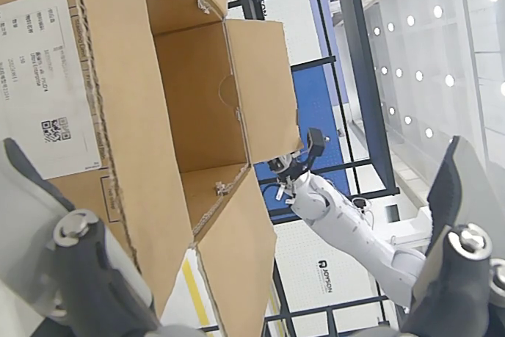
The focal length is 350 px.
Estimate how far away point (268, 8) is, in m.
3.140
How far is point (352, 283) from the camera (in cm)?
359.0
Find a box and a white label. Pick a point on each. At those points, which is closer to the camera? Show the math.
Box: pixel (93, 45), depth ≈ 12.1 cm
White label: pixel (31, 67), depth ≈ 24.3 cm
Comparison: 12.1 < 24.3
Closer to the camera: box
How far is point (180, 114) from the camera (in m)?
0.547
